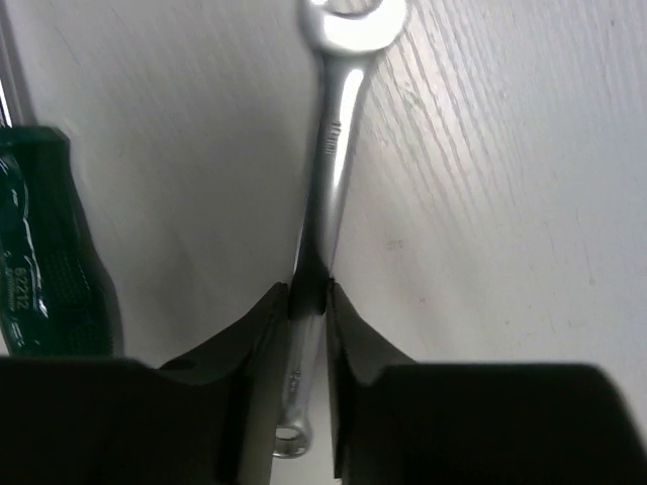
Query: depth of the surface at (167, 244)
Result: 13.7 cm.
Query: please estimate depth for the surface at (432, 338)
Result: 15.3 cm.
Query: Please tell me the depth of the surface at (366, 211) as seen from the camera.
Result: 13.3 cm.
